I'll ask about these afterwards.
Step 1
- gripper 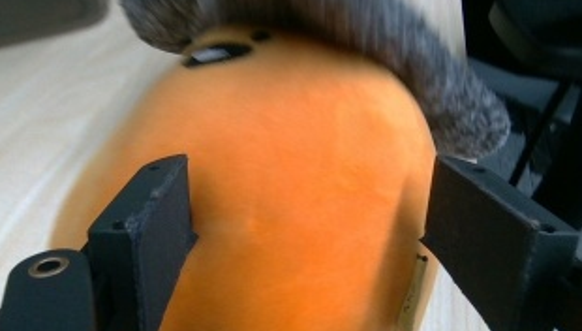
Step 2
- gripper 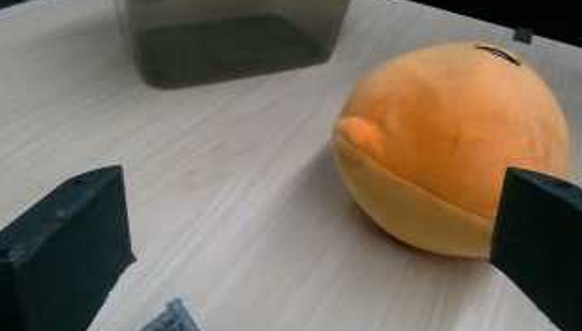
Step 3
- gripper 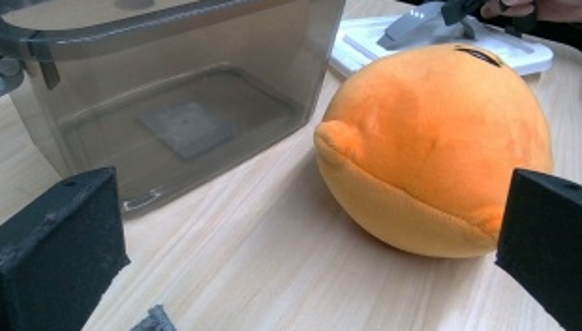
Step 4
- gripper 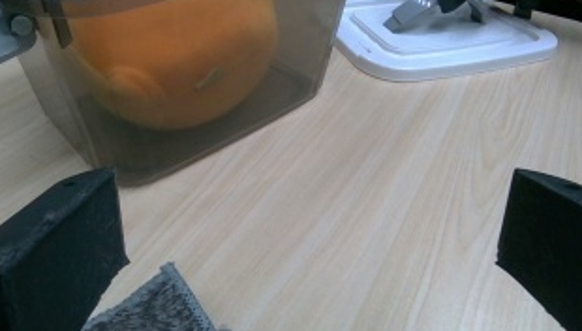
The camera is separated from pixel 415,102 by 348 millimeters.
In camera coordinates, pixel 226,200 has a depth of 251 millimeters.
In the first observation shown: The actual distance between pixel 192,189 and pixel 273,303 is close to 34 millimeters.
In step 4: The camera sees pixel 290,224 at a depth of 241 millimeters.
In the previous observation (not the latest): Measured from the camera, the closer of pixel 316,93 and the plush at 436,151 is the plush at 436,151.
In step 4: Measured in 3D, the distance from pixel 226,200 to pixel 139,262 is 62 millimeters.
